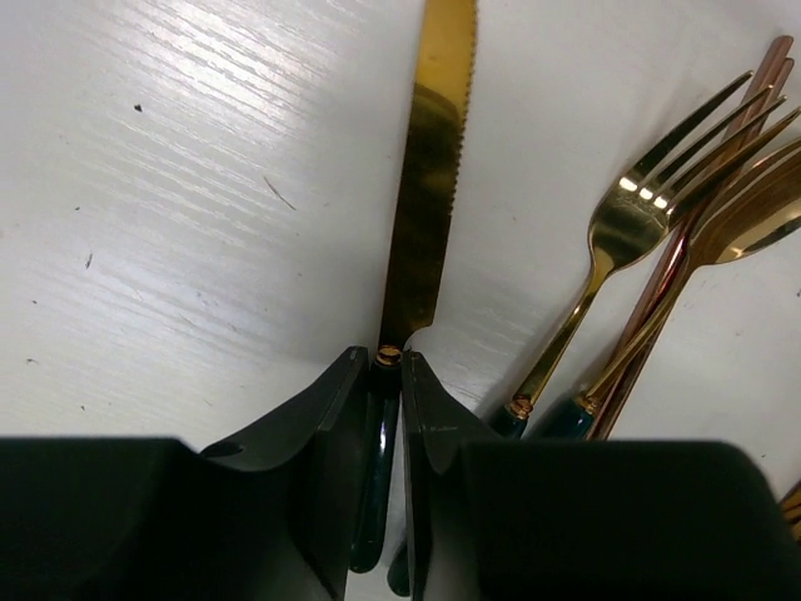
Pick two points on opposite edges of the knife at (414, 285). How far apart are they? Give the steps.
Physical size ≈ 1.5 cm
Edges: (386, 281), (438, 289)
Size in the image = √((438 - 386)² + (289 - 281)²) = 53 px
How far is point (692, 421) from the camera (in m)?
0.171
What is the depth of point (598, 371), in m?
0.160
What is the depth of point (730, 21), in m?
0.127
